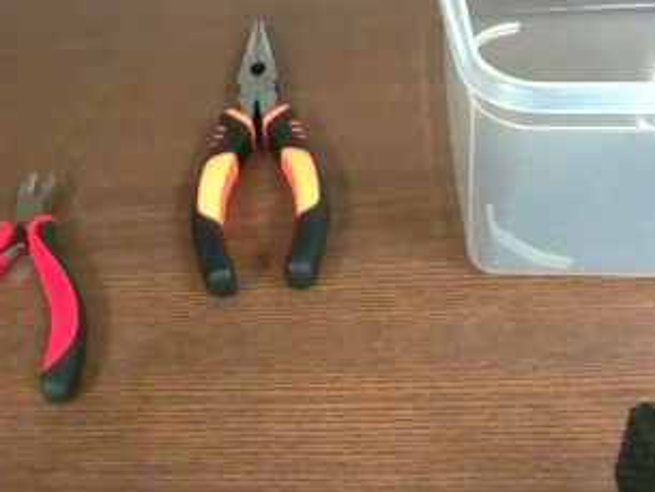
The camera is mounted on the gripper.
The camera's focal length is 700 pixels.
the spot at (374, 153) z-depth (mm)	304
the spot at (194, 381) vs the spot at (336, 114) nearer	spot at (194, 381)
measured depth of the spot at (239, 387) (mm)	242
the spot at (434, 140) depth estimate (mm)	306
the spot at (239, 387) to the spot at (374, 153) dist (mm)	120
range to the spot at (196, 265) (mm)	274
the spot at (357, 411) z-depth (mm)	234
